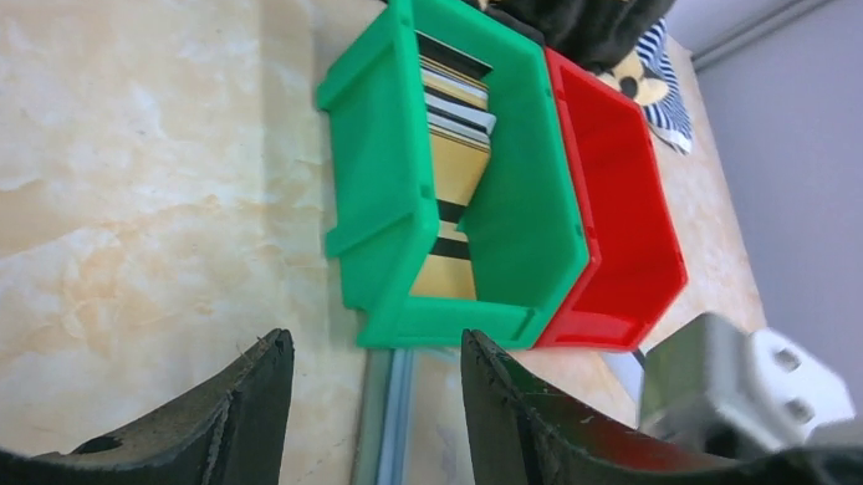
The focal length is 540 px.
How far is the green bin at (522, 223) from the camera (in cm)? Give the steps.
Real span ≈ 13.0 cm
Edge pixels: (335, 168), (564, 155)
Span in pixels = √((564 − 335)² + (168 − 155)²) = 229 px
Distance = focal length × real span / span in pixels = 540 × 13.0 / 229 = 30.7 cm
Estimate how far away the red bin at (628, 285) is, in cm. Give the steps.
Real span ≈ 17.9 cm
Edge pixels: (609, 350), (618, 94)
Span in pixels = √((618 − 609)² + (350 − 94)²) = 256 px
Distance = focal length × real span / span in pixels = 540 × 17.9 / 256 = 37.8 cm
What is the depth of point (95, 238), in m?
0.217
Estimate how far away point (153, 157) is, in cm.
24.1
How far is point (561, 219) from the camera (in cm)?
29.5
